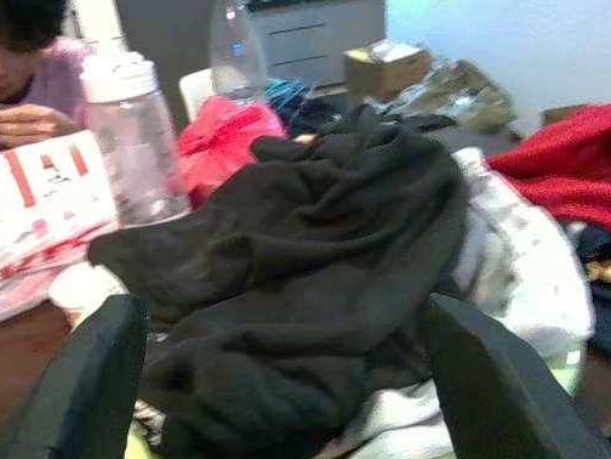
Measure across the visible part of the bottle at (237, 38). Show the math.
Real span ≈ 6.4 cm
Edges: (209, 43), (256, 36)
Apparent span = √((256 − 209)² + (43 − 36)²) = 48 px
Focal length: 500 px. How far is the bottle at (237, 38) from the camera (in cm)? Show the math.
Depth = focal length × real span / apparent span = 500 × 6.4 / 48 = 66.7 cm
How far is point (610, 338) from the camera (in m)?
0.354
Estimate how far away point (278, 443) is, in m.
0.196
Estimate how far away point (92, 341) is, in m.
0.083
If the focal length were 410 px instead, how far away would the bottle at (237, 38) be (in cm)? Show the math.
Depth = focal length × real span / apparent span = 410 × 6.4 / 48 = 54.7 cm
